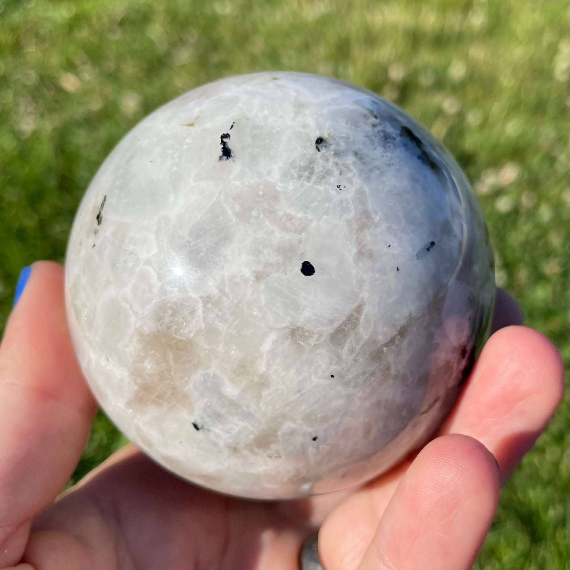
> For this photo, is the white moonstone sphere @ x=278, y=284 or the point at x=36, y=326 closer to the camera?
white moonstone sphere @ x=278, y=284
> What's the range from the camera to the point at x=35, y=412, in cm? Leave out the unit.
19.5
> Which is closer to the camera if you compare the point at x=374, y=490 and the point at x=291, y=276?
point at x=291, y=276
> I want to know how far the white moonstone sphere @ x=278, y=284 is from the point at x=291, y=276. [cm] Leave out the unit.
0.3
